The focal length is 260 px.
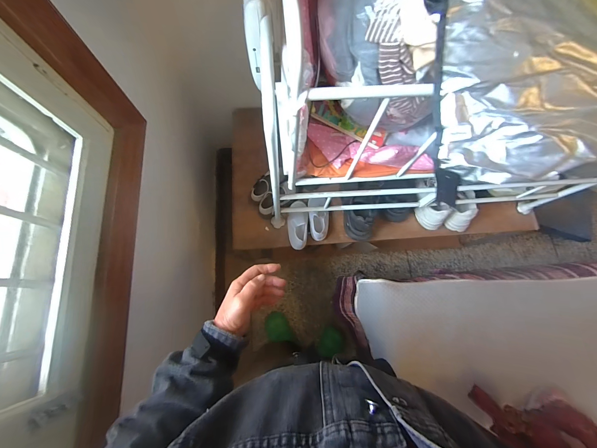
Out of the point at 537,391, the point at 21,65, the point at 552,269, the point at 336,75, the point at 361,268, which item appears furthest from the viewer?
the point at 361,268

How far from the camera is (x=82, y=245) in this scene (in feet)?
1.459

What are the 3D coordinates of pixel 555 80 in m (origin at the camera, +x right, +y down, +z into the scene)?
(0.205, -0.115, 0.205)

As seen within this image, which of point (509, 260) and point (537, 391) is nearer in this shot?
point (537, 391)

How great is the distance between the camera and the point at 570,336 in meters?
0.802

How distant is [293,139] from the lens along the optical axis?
0.435m

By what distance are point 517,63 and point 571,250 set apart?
81.25 inches

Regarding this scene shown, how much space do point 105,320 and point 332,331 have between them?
1113 mm

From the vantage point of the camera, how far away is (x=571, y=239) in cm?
159.0

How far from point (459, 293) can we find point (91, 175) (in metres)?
1.012

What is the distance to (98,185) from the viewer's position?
0.495 meters

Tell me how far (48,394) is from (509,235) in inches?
80.08

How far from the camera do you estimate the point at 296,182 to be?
621 mm

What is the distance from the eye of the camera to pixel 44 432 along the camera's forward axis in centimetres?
35.2

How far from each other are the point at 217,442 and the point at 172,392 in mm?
154

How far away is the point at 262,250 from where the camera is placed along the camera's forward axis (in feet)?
4.638

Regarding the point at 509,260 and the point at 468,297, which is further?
the point at 509,260

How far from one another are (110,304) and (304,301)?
3.329 feet

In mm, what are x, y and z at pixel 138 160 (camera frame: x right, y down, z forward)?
(-383, -151, 614)

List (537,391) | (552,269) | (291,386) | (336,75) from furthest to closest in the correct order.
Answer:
(552,269) → (537,391) → (336,75) → (291,386)

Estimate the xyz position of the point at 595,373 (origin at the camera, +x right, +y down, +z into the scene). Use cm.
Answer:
(93.8, 47.1, 80.7)

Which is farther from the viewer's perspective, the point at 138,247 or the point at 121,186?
the point at 138,247

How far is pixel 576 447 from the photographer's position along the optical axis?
498 millimetres
